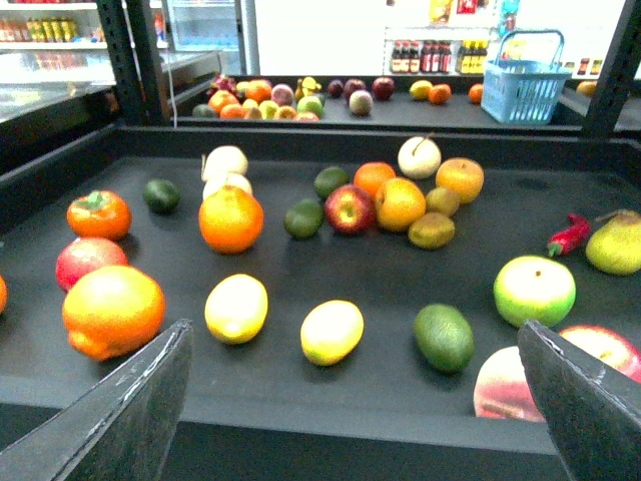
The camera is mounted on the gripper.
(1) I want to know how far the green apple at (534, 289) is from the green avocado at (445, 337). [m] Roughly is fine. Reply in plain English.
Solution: Measured point to point, the green apple at (534, 289) and the green avocado at (445, 337) are 0.13 meters apart.
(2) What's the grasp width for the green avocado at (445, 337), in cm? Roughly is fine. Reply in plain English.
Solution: A gripper closing on the green avocado at (445, 337) needs an opening of about 7 centimeters.
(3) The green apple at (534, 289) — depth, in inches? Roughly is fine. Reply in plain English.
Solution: The range from the camera to the green apple at (534, 289) is 17 inches.
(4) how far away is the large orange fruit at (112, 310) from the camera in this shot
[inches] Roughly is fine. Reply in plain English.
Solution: The large orange fruit at (112, 310) has a depth from the camera of 16 inches.
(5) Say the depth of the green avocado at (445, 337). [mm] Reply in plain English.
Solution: Seen from the camera, the green avocado at (445, 337) lies at a depth of 404 millimeters.
